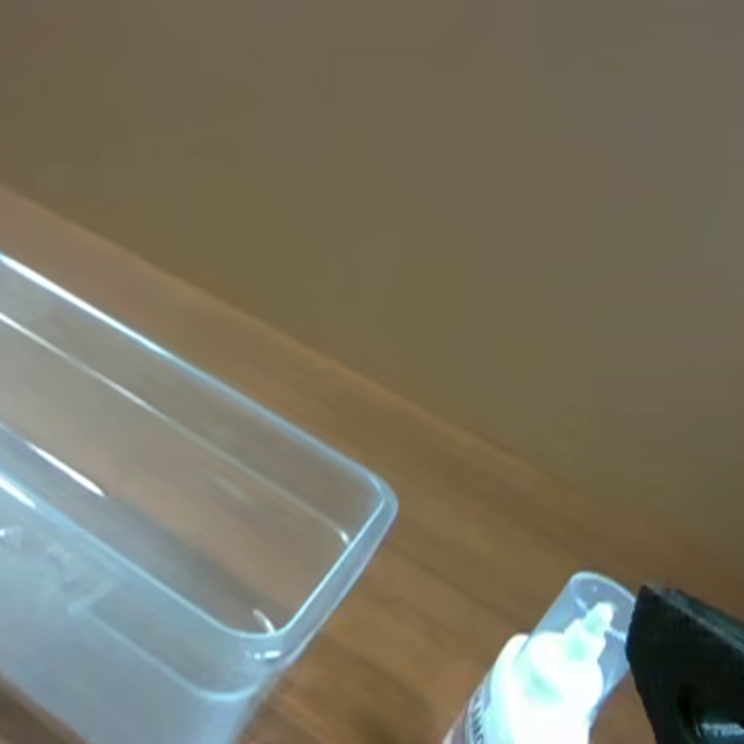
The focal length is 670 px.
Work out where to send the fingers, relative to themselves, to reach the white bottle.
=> Right: 3 inches, down: 4 inches and forward: 3 inches
